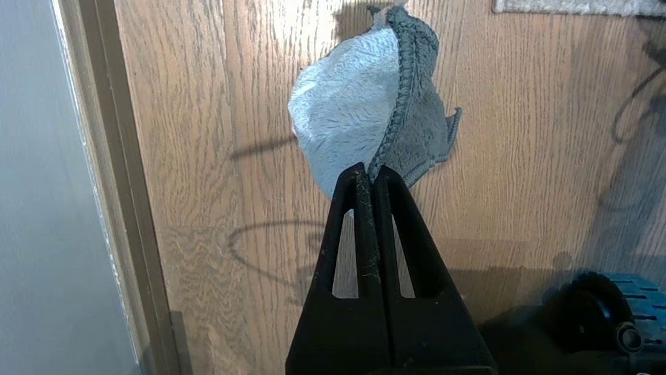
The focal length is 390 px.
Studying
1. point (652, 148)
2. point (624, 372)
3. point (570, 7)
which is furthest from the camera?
point (652, 148)

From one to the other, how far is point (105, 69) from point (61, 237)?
6.87 inches

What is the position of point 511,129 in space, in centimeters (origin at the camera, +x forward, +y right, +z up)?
(46.4, 21.0, 6.8)

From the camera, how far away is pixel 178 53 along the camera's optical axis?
0.443 meters

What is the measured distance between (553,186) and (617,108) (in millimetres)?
110

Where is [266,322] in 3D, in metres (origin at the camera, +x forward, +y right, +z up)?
(0.585, -0.100, -0.203)

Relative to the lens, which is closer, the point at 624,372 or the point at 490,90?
the point at 624,372

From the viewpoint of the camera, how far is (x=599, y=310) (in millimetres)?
449

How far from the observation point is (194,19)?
0.429 meters

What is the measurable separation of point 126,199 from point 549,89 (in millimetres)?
501

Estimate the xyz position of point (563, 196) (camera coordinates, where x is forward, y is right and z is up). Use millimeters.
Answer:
(493, 290, -12)

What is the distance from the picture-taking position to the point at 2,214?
315mm

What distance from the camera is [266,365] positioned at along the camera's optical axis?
61.9 centimetres

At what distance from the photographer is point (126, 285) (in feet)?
1.584

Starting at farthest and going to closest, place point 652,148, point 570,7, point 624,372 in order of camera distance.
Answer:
point 652,148, point 570,7, point 624,372

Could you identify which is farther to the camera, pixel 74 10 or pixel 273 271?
pixel 273 271

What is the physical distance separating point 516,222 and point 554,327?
0.169 meters

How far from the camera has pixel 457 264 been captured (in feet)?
1.762

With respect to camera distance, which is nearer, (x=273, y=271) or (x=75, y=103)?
(x=75, y=103)

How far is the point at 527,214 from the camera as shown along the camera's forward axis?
50.4 centimetres

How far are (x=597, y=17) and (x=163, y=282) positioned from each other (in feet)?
2.047

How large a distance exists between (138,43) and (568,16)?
0.462m

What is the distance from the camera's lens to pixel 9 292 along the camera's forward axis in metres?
0.325
